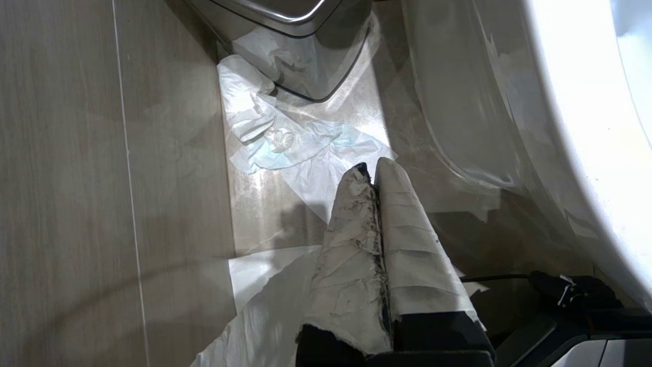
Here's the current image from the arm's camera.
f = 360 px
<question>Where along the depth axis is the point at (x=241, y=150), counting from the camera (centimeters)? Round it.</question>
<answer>65 centimeters</answer>
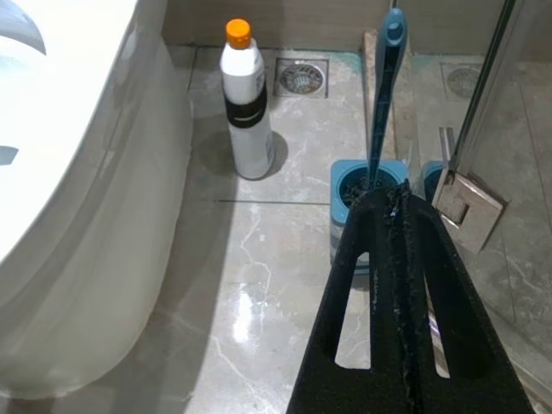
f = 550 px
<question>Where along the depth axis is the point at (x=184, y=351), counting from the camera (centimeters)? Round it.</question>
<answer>72 centimeters</answer>
